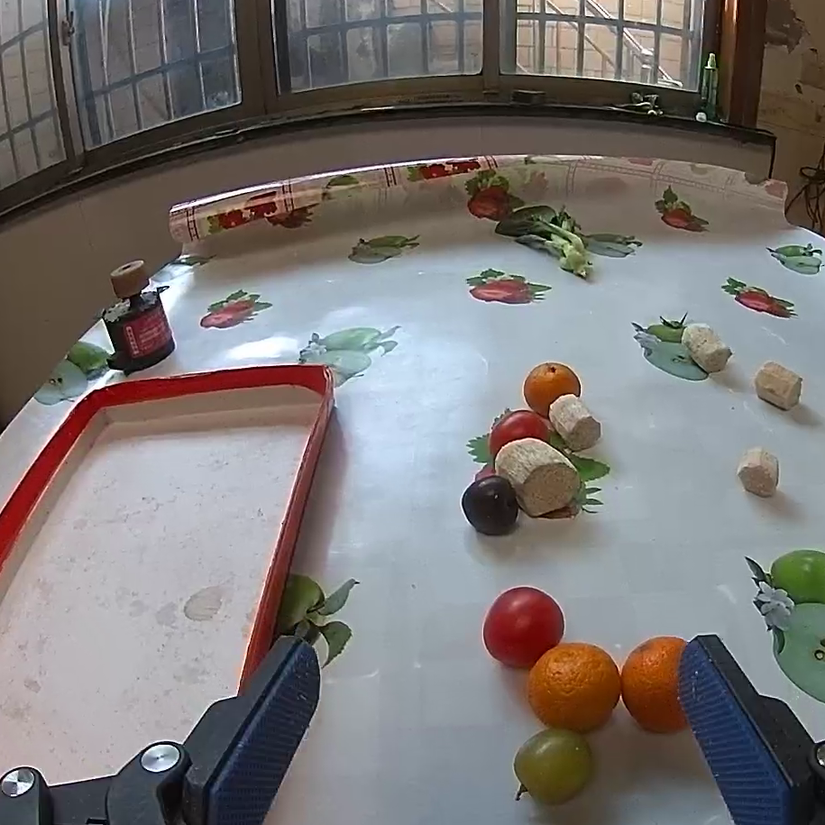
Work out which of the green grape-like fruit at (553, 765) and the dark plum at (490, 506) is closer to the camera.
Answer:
the green grape-like fruit
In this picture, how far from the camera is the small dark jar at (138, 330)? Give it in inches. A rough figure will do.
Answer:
16 inches
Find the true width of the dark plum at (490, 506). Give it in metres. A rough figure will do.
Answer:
0.03 metres
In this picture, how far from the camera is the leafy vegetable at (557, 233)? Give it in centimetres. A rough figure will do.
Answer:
56 centimetres
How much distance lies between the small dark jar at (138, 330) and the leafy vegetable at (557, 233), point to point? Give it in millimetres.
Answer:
438 millimetres
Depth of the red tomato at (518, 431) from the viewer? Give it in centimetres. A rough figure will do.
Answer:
30 centimetres
